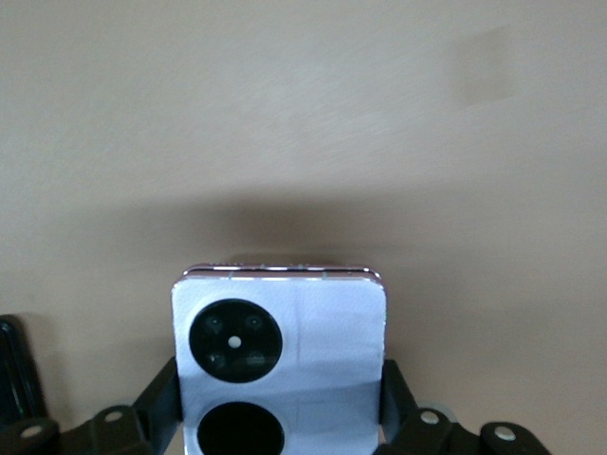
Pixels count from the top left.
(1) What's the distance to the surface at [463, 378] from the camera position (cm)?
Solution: Roughly 18.8 centimetres.
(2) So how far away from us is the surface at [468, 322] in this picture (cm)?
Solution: Roughly 18.3 centimetres.
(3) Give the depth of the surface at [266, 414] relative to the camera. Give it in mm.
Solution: Roughly 130 millimetres.
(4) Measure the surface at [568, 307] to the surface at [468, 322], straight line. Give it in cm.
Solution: Roughly 5.1 centimetres.
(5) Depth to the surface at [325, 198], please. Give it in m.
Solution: Roughly 0.172 metres.
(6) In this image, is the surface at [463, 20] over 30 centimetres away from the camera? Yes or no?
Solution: No.
